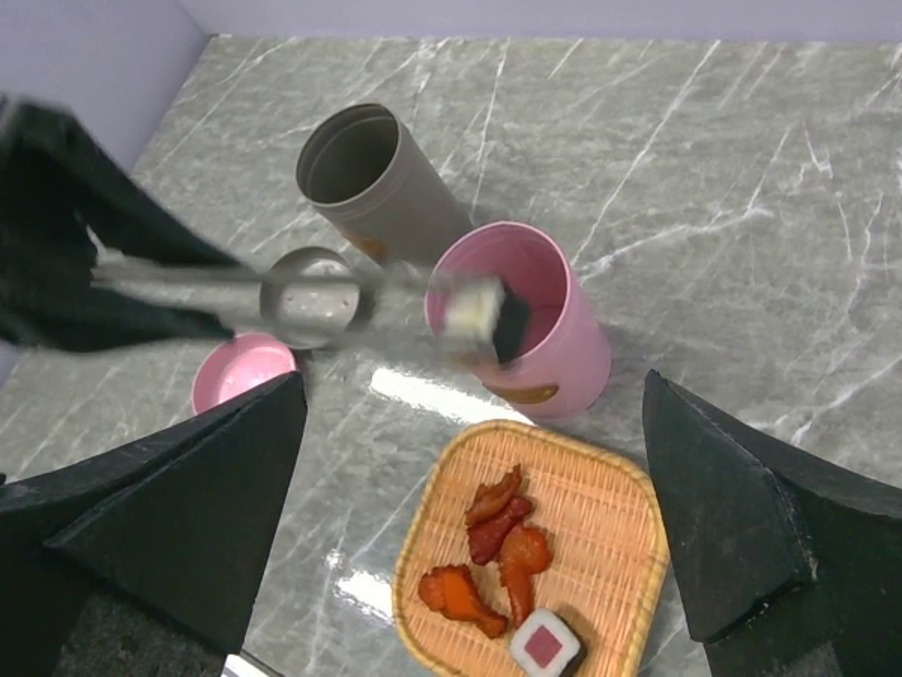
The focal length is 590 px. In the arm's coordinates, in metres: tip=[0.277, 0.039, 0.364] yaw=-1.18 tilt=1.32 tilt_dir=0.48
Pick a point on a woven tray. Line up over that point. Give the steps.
Woven tray: at (598, 512)
Going straight down, the gripper lands at: (641, 518)
Error right in the image ≈ -0.033 m
Error up in the image ≈ 0.006 m
Image right, in the arm's axes = (cos(yaw), sin(yaw)) = (cos(-1.18), sin(-1.18)) = (0.381, -0.925)
Image up, in the arm's axes = (-sin(yaw), cos(yaw)) = (0.925, 0.381)
Move = error right × image right + error up × image up = -0.033 × (0.381, -0.925) + 0.006 × (0.925, 0.381) = (-0.007, 0.033) m
Target = tip + move = (0.277, 0.039) + (-0.007, 0.033) = (0.270, 0.072) m
Length of the move = √((-0.007)² + 0.033²) = 0.034 m
Lined up to begin with (within 0.02 m)? 0.034 ≥ 0.02, so no
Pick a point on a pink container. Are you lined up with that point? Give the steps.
Pink container: at (559, 377)
Going straight down, the gripper lands at: (641, 518)
Error right in the image ≈ -0.039 m
Error up in the image ≈ 0.089 m
Image right, in the arm's axes = (cos(yaw), sin(yaw)) = (cos(-1.18), sin(-1.18)) = (0.381, -0.925)
Image up, in the arm's axes = (-sin(yaw), cos(yaw)) = (0.925, 0.381)
Move = error right × image right + error up × image up = -0.039 × (0.381, -0.925) + 0.089 × (0.925, 0.381) = (0.067, 0.070) m
Target = tip + move = (0.277, 0.039) + (0.067, 0.070) = (0.344, 0.109) m
Length of the move = √(0.067² + 0.070²) = 0.097 m
Lined up (within 0.02 m)? 0.097 ≥ 0.02, so no
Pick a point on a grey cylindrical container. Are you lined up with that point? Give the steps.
Grey cylindrical container: at (368, 192)
Going straight down, the gripper lands at: (641, 518)
Error right in the image ≈ -0.174 m
Error up in the image ≈ 0.239 m
Image right, in the arm's axes = (cos(yaw), sin(yaw)) = (cos(-1.18), sin(-1.18)) = (0.381, -0.925)
Image up, in the arm's axes = (-sin(yaw), cos(yaw)) = (0.925, 0.381)
Move = error right × image right + error up × image up = -0.174 × (0.381, -0.925) + 0.239 × (0.925, 0.381) = (0.155, 0.252) m
Target = tip + move = (0.277, 0.039) + (0.155, 0.252) = (0.432, 0.291) m
Length of the move = √(0.155² + 0.252²) = 0.296 m
Lined up (within 0.02 m)? 0.296 ≥ 0.02, so no
